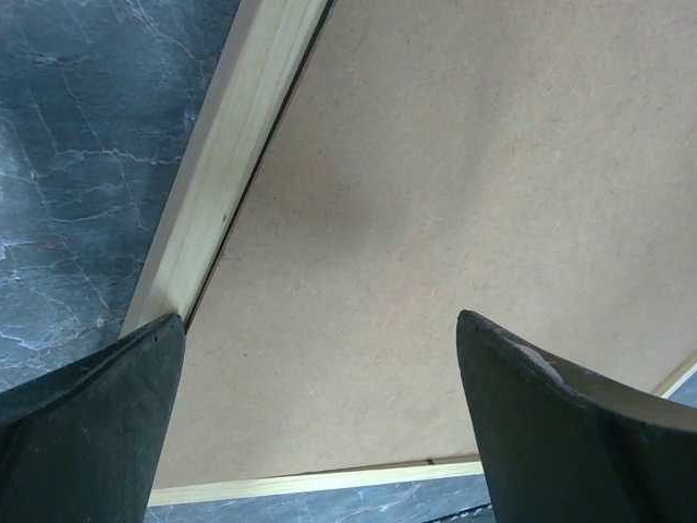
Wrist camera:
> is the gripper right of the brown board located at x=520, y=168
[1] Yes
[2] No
[2]
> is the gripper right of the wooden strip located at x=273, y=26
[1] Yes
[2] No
[1]
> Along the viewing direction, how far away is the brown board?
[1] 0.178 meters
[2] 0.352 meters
[1]
